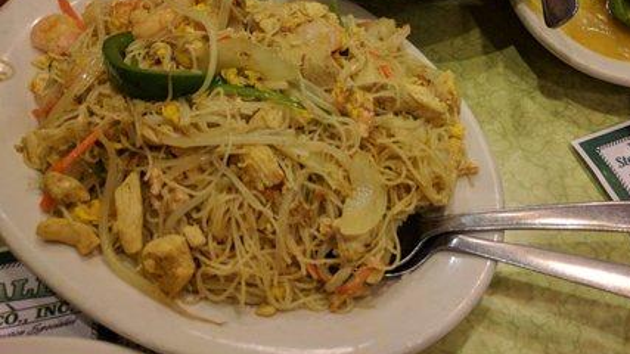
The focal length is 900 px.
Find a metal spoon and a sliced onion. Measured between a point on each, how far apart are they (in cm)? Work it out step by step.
Metal spoon: pixel (592, 273), depth ≈ 43.3 cm
Sliced onion: pixel (254, 59), depth ≈ 47.3 cm
Gap across the image ≈ 19.7 cm
Depth gap = 47.3 − 43.3 = 4.0 cm
Straight-line distance = √(gap across the image² + depth gap²) = √(19.7² + 4.0²) = 20.1 cm
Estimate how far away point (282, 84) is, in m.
0.472
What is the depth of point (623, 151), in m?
0.550
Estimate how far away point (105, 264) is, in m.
0.430
